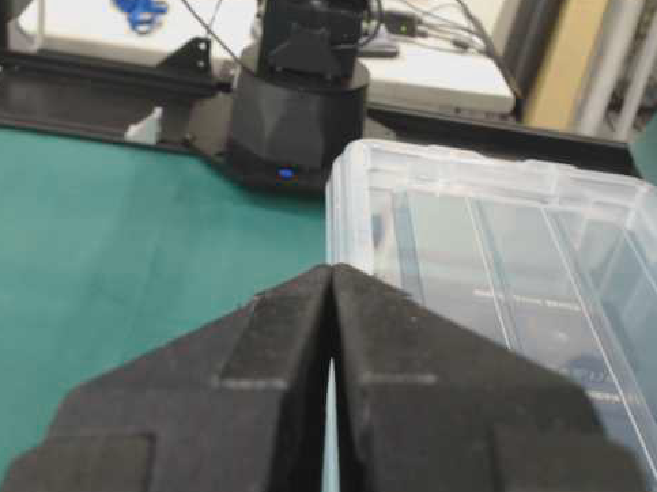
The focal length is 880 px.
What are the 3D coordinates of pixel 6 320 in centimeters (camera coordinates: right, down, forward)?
(-20.6, 4.7, 56.6)

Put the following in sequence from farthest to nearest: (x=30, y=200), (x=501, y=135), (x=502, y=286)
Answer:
1. (x=501, y=135)
2. (x=30, y=200)
3. (x=502, y=286)

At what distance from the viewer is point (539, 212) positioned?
0.51m

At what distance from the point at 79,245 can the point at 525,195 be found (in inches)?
13.14

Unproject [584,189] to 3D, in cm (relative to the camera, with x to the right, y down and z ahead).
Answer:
(14.5, -3.2, 50.0)

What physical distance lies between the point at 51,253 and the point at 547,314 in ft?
1.18

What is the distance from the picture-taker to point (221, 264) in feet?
2.17

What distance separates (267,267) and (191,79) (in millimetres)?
350

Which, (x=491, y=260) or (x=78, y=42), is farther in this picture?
(x=78, y=42)

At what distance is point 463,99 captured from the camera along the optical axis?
3.789 ft

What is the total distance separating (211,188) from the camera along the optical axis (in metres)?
0.76

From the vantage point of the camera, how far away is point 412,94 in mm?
1147

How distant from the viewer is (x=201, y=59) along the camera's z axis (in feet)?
3.13

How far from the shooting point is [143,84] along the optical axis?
935mm

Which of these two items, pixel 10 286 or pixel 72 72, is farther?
pixel 72 72

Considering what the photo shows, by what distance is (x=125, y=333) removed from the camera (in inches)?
22.55

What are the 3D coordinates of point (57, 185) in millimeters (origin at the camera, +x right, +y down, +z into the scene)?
(-221, -49, 723)

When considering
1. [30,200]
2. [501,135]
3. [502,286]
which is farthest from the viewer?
[501,135]

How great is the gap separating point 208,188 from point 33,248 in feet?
0.55

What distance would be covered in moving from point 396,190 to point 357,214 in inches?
2.62

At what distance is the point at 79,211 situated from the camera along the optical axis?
69.3cm

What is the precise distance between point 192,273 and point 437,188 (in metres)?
0.22
